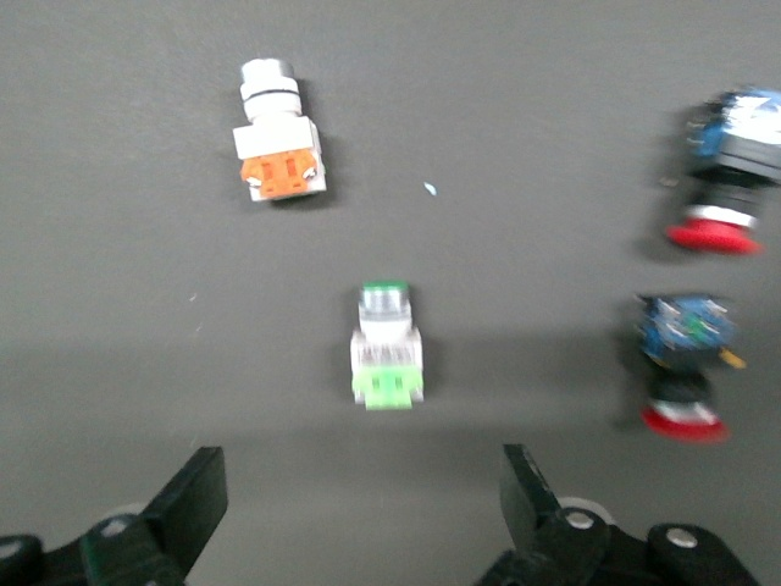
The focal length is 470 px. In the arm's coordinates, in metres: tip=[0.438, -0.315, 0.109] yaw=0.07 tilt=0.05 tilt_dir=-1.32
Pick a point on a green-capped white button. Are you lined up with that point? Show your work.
Green-capped white button: pixel (388, 348)
Where the gripper would land: (373, 397)
Gap right in the image ≈ 0.009 m
Gap up in the image ≈ 0.025 m
Image right, in the arm's axes = (cos(yaw), sin(yaw)) = (cos(0.07), sin(0.07)) = (0.998, 0.070)
Image up, in the arm's axes = (-sin(yaw), cos(yaw)) = (-0.070, 0.998)
Move = gap right × image right + gap up × image up = 0.009 × (0.998, 0.070) + 0.025 × (-0.070, 0.998) = (0.007, 0.026) m
New position = tip + move = (0.438, -0.315) + (0.007, 0.026) = (0.445, -0.289) m
Distance to move = √(0.007² + 0.026²) = 0.027 m
Lined up (within 0.02 m)? 0.027 ≥ 0.02, so no
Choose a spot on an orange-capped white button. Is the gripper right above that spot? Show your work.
Orange-capped white button: pixel (280, 145)
Where the gripper would land: (373, 397)
Gap right in the image ≈ -0.041 m
Gap up in the image ≈ 0.125 m
Image right, in the arm's axes = (cos(yaw), sin(yaw)) = (cos(0.07), sin(0.07)) = (0.998, 0.070)
Image up, in the arm's axes = (-sin(yaw), cos(yaw)) = (-0.070, 0.998)
Move = gap right × image right + gap up × image up = -0.041 × (0.998, 0.070) + 0.125 × (-0.070, 0.998) = (-0.050, 0.122) m
New position = tip + move = (0.438, -0.315) + (-0.050, 0.122) = (0.388, -0.193) m
Distance to move = √((-0.050)² + 0.122²) = 0.132 m
Lined up (within 0.02 m)? 0.132 ≥ 0.02, so no
